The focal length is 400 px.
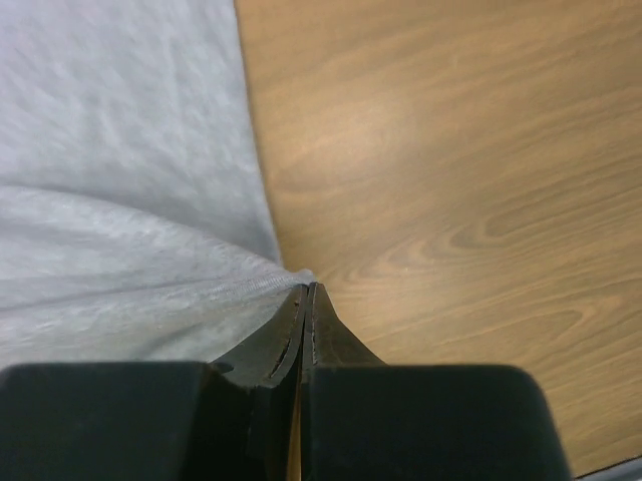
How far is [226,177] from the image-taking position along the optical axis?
0.232 meters

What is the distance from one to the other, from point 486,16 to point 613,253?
0.174 meters

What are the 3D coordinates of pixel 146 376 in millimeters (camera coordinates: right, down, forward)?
(-15, 11, 33)

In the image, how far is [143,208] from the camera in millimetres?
232

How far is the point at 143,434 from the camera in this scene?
30 millimetres

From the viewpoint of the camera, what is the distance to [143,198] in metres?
0.230

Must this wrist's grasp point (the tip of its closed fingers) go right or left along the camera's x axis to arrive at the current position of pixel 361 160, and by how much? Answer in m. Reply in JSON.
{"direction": "right", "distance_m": 0.029}

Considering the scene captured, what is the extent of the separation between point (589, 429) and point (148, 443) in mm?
337

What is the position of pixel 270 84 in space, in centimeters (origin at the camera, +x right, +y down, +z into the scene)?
(-3.1, -9.3, 23.2)

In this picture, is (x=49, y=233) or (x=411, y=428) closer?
(x=411, y=428)

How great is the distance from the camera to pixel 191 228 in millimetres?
243

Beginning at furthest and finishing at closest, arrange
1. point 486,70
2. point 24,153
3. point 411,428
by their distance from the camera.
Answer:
point 486,70 > point 24,153 > point 411,428

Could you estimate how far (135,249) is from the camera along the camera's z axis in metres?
0.251

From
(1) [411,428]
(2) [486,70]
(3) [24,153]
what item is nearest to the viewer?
(1) [411,428]

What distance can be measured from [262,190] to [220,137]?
0.127 feet

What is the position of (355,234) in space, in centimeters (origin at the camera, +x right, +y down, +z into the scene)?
(2.0, -0.5, 24.6)

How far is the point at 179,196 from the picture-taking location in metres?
0.231

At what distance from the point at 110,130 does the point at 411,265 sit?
0.194 meters

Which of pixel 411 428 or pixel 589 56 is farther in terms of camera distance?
pixel 589 56

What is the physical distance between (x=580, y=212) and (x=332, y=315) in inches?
8.78

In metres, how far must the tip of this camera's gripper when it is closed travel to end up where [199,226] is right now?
0.114

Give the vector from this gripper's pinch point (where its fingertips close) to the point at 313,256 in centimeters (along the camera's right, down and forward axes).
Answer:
(-0.1, -1.1, 9.6)

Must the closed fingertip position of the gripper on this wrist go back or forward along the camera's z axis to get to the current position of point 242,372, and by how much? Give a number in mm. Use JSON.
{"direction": "back", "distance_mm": 78}

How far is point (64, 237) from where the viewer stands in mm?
245

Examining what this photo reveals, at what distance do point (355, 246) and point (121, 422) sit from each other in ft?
0.718

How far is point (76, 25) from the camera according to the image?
21.5cm
